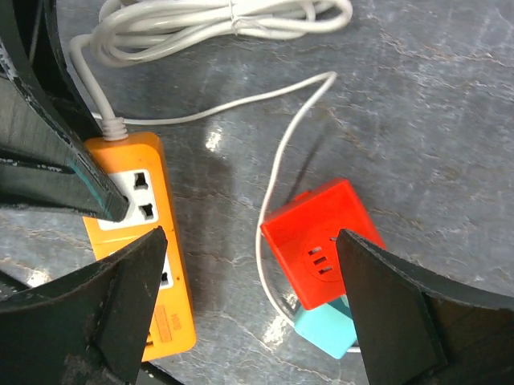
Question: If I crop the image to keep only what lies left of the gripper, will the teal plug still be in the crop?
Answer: no

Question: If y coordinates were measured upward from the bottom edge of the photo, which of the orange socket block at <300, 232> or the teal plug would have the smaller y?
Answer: the teal plug

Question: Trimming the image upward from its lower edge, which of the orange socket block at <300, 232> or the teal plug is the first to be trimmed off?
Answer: the teal plug

